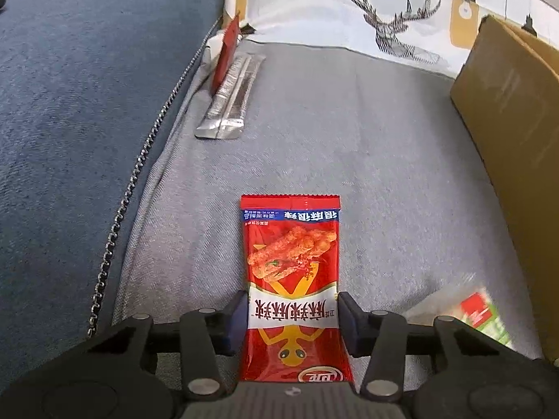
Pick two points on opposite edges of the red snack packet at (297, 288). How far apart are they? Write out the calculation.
Real size ≈ 4.5 cm
Edge pixels: (248, 288), (338, 288)
Apparent size = 338 - 248 = 90 px
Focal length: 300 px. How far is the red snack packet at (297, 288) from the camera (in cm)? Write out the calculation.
Depth = focal length × real size / apparent size = 300 × 4.5 / 90 = 15.0 cm
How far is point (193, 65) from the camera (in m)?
0.27
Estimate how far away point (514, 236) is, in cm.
21.5
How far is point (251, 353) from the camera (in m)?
0.13
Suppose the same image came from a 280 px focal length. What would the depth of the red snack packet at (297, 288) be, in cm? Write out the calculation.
Depth = focal length × real size / apparent size = 280 × 4.5 / 90 = 14.0 cm
